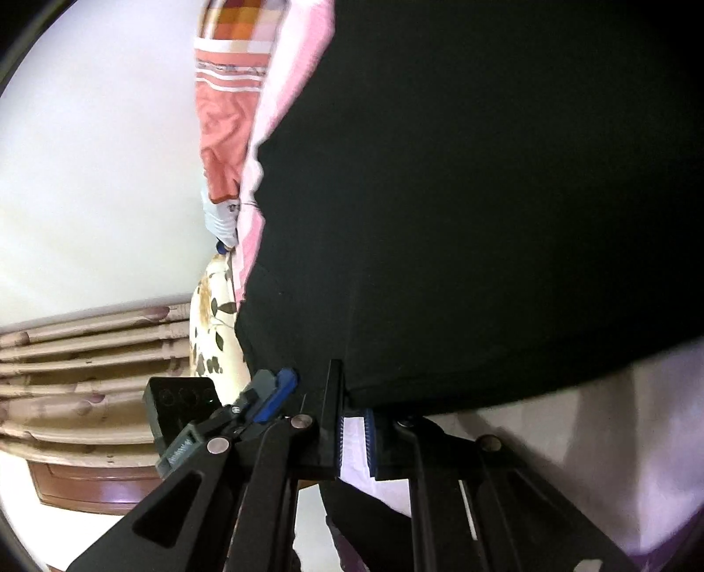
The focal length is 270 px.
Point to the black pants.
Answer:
(506, 198)

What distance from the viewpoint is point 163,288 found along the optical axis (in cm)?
100.2

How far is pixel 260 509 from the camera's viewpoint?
0.129 feet

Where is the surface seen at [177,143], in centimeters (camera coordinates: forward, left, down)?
(49.7, 43.4, -38.9)

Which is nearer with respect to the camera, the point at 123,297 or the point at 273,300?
the point at 273,300

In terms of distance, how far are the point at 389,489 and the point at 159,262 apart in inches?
42.66

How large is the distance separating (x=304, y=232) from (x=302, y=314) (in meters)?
0.06

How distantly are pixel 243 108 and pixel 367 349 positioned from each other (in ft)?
1.55

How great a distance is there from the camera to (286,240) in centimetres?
19.5

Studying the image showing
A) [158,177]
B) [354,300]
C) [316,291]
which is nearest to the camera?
[354,300]

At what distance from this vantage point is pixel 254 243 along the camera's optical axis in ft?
1.39

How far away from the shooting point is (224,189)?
531 mm

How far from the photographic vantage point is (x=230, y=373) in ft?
2.16

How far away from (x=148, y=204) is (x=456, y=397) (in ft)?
2.93

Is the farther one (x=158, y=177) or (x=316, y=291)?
(x=158, y=177)

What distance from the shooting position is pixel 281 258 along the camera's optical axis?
21.0 centimetres

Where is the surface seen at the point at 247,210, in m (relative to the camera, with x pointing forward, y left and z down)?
(0.475, 0.196, -0.167)

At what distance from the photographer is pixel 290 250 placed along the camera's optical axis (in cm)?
18.9
